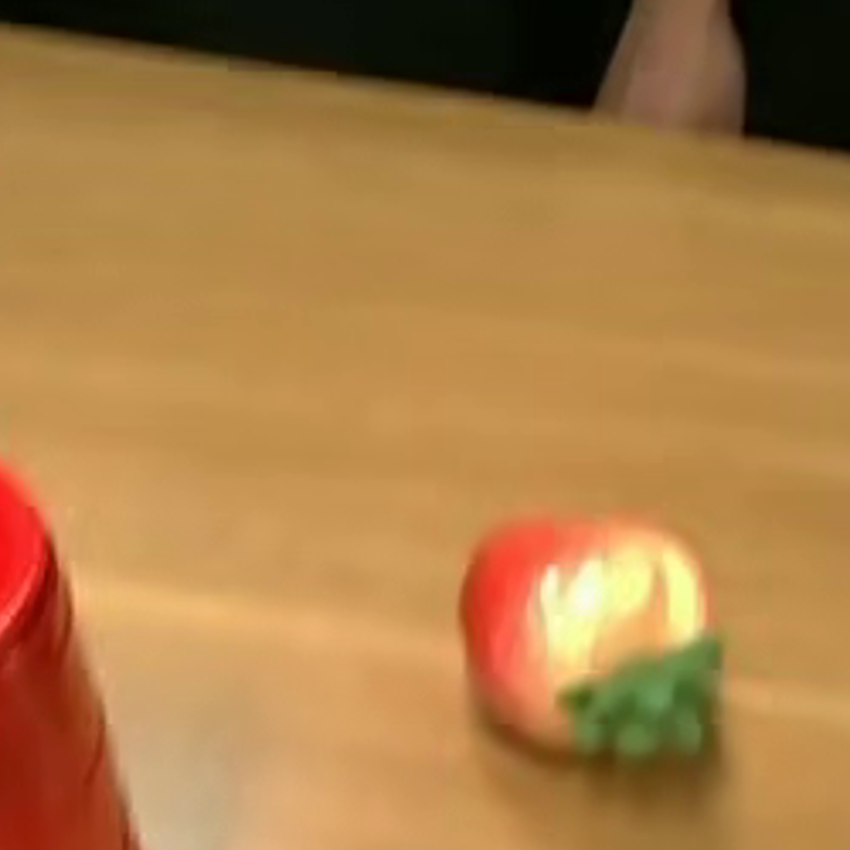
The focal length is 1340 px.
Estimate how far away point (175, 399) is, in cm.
41.4
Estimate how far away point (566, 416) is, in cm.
43.1
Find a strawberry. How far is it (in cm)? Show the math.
Position in the image: (586, 613)
Edges: (464, 640), (719, 640)
Size in pixels = 719 - 464 = 255 px
True size: about 5.8 cm
Depth = focal length * true size / size in pixels = 1340 * 5.8 / 255 = 30.5 cm
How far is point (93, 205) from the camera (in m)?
0.504
